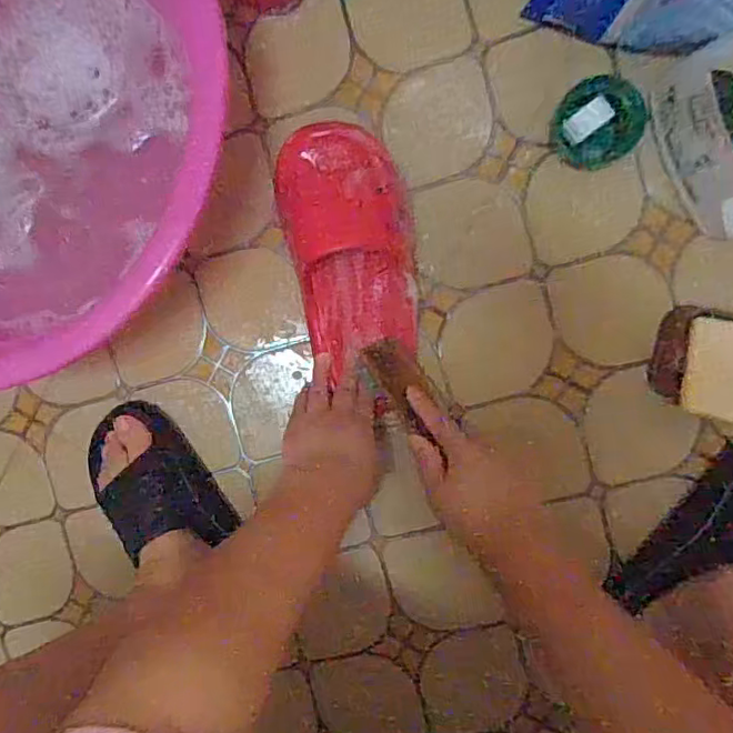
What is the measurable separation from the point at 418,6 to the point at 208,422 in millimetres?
432

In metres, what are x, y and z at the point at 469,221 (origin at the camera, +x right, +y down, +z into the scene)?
(0.089, -0.131, 0.610)

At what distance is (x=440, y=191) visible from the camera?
0.609 meters

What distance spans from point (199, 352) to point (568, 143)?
0.380m

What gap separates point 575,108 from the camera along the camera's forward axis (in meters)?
0.580

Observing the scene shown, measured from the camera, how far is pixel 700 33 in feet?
1.754

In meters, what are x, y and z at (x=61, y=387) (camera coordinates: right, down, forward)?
(-0.315, 0.021, 0.619)

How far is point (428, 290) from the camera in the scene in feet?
2.014

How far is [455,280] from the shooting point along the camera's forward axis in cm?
61.5

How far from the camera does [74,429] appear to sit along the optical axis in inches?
24.44

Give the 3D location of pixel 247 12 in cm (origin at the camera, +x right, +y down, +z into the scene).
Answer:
(-11.4, -32.8, 59.7)

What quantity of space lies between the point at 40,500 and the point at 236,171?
1.287 feet

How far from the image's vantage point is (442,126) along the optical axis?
24.18 inches

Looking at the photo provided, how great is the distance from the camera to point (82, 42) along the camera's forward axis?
0.551m

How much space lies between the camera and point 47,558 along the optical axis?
0.621 metres

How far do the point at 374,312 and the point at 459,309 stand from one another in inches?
3.16

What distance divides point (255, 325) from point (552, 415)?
290 millimetres

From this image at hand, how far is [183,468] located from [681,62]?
0.541 m
